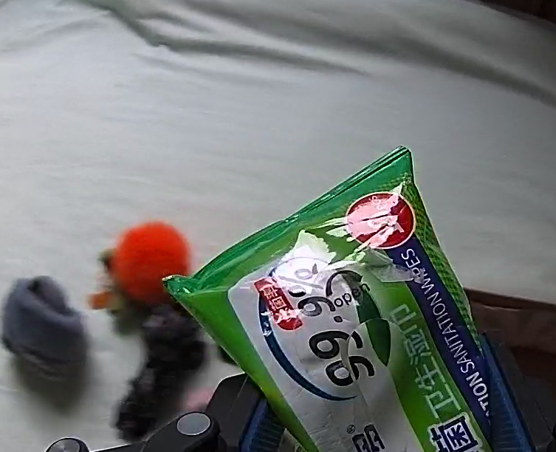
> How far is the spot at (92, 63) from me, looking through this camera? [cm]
57.4 centimeters
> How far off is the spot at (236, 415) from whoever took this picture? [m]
0.089 meters
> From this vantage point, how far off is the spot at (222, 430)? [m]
0.084 meters
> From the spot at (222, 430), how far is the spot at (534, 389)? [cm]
6.6 centimeters
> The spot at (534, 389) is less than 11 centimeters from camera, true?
yep
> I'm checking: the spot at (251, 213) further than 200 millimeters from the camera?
yep
